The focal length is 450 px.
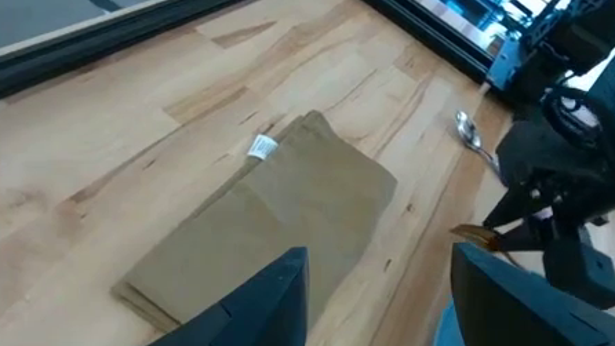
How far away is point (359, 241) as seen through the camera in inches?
14.70

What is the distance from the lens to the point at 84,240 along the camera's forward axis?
0.973ft

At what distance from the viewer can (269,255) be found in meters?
0.327

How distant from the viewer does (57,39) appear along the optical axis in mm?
378

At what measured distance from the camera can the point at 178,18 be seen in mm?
468

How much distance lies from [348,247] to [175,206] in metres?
0.139

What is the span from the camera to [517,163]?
13.58 inches

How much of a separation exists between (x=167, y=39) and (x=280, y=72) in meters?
0.117

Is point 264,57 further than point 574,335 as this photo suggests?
Yes

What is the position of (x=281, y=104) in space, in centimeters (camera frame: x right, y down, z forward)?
(-2.5, -6.9, 45.7)

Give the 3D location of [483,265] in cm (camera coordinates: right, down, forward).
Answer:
(3.6, 1.9, 8.9)

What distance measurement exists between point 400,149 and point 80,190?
1.019ft

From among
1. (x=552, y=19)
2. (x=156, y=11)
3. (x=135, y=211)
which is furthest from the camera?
(x=552, y=19)

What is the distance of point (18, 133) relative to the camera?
0.328 m

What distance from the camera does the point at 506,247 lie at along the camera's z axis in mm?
404

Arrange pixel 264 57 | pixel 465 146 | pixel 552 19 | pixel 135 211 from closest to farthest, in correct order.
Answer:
pixel 135 211 → pixel 264 57 → pixel 465 146 → pixel 552 19

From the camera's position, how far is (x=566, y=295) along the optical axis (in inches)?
2.86

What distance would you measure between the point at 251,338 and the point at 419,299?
33.1 centimetres

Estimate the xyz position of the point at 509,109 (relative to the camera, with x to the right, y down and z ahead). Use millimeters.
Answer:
(300, -94, 646)

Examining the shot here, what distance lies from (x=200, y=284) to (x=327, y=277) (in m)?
0.098

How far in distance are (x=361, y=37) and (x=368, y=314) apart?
39.9 cm

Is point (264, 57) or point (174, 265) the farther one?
point (264, 57)

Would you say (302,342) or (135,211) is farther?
(135,211)
